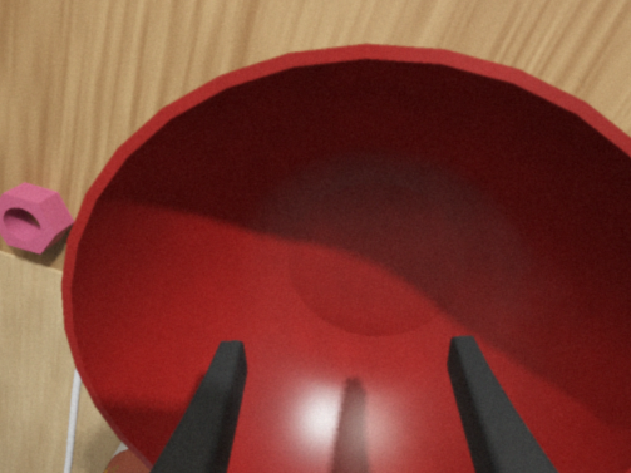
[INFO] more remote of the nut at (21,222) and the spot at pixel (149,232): the nut at (21,222)
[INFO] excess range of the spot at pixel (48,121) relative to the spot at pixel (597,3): 49 millimeters
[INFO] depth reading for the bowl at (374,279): 206 millimeters
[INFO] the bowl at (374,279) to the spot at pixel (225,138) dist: 94 millimeters
